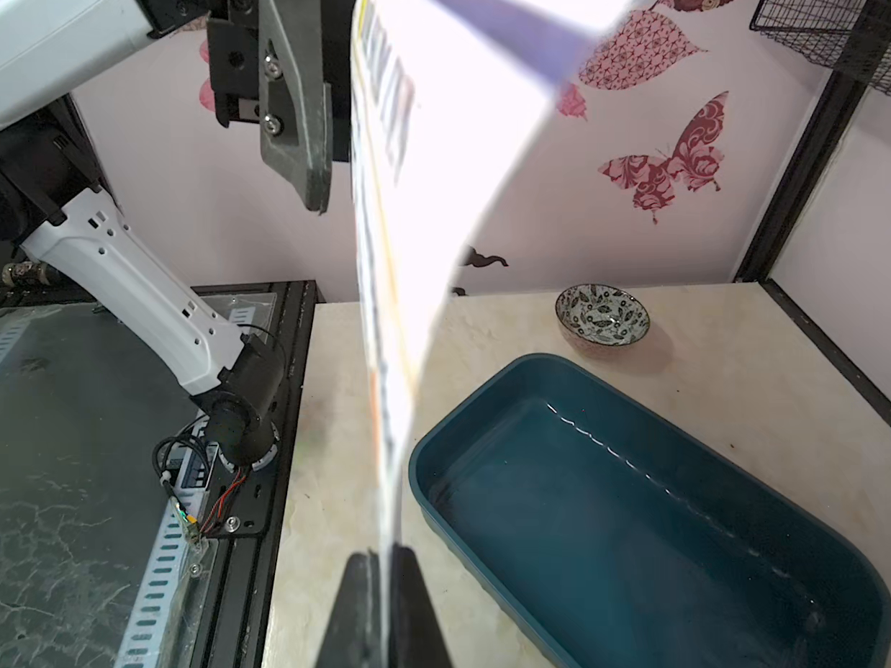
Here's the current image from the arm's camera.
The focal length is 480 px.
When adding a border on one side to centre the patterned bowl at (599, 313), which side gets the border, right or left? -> right
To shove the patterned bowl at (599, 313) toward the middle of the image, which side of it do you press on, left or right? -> right
